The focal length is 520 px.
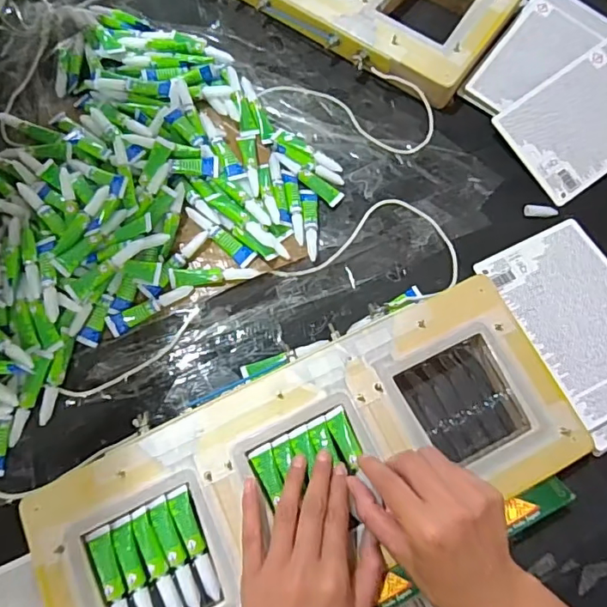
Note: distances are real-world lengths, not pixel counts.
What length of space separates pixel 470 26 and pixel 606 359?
14.42 inches

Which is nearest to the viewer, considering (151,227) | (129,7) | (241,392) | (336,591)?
(336,591)

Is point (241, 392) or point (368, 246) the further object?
point (368, 246)

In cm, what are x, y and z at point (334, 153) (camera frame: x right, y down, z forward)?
(3.3, -15.9, 53.5)

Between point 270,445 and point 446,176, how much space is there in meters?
0.320

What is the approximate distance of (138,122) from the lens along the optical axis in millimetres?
508

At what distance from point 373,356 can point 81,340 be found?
261 mm

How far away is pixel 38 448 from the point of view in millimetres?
455

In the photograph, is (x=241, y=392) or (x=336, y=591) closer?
(x=336, y=591)

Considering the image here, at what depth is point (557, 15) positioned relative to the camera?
0.550 m

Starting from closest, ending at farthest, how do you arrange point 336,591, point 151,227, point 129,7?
1. point 336,591
2. point 151,227
3. point 129,7

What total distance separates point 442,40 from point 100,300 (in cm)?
44.2

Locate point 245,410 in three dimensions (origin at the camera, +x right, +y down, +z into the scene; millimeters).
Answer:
(-48, 87, 430)

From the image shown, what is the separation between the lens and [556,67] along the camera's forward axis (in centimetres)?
53.7

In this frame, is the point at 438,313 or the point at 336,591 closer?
the point at 336,591

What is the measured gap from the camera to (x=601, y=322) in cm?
46.8

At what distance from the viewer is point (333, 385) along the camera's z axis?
0.435 meters

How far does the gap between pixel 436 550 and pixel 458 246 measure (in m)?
0.282

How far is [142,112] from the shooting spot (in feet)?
1.690

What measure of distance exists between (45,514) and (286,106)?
17.31 inches

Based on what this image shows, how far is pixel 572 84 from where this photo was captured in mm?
532

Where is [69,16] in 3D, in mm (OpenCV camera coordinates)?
(-272, -335, 580)

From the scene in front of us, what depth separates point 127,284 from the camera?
0.484 m
